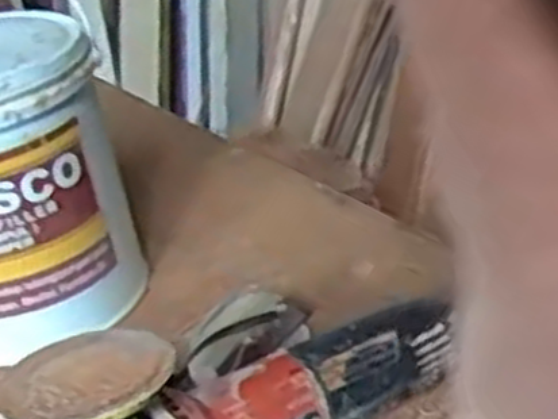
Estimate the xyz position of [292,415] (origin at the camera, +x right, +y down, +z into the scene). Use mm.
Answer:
(8, 118, 614)

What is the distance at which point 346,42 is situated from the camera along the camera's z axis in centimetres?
231.2

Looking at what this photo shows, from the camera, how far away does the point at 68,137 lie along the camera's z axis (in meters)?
0.747

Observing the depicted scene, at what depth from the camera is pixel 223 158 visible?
3.360ft

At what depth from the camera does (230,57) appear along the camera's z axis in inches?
109.70

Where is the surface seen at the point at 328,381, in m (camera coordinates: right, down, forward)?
(0.029, 0.101, 0.625)

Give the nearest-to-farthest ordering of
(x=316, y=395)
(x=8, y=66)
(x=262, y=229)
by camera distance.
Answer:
(x=316, y=395) → (x=8, y=66) → (x=262, y=229)

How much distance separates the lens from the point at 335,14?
7.727ft

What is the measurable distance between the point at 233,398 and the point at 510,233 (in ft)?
1.190

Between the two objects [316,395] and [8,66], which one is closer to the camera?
[316,395]

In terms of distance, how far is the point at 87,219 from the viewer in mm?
782

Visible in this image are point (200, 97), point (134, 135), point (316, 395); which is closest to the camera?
point (316, 395)

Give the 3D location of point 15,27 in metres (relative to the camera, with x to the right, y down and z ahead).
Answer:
(-0.188, -0.130, 0.787)

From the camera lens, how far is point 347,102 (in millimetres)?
2269

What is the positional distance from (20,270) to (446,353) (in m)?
0.302

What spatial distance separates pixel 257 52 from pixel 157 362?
2257mm

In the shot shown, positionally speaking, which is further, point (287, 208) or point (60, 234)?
point (287, 208)

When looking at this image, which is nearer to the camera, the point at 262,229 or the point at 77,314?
the point at 77,314

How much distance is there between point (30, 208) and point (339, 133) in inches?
61.23

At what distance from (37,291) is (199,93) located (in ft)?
7.080

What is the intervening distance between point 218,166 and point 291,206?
4.25 inches

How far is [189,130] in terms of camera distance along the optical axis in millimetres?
1076

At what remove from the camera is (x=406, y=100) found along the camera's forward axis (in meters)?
2.108
